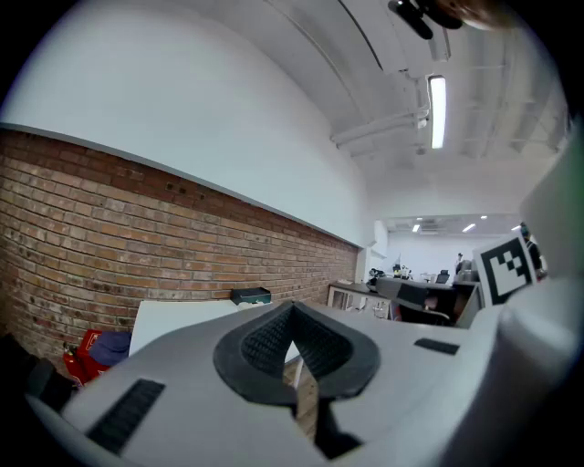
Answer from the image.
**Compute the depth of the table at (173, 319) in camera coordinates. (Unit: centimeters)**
I'd say 44.9 centimeters.

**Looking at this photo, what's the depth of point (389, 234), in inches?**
258.3 inches.

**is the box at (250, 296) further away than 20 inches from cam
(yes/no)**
yes

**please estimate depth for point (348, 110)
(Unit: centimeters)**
I'd estimate 151.8 centimeters.

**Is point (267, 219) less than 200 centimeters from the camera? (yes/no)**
yes

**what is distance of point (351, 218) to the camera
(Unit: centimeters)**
It's roughly 221.5 centimeters from the lens.

